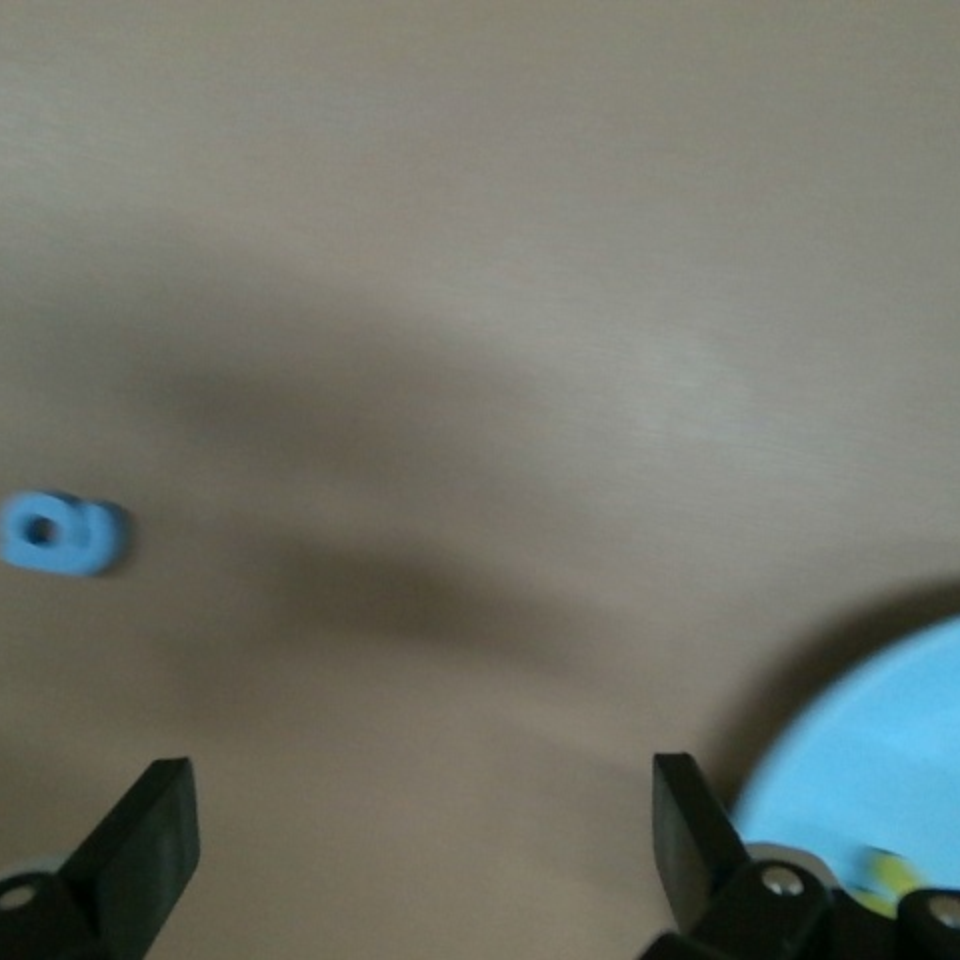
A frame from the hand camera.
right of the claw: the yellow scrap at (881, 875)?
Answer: Yes
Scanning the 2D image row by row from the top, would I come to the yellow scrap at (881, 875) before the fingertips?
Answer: No
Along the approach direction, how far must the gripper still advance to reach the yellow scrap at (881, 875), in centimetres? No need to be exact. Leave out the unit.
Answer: 7
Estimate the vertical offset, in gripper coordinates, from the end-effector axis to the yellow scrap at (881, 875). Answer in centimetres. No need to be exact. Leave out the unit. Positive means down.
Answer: 7
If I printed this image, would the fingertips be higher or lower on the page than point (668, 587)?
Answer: Lower
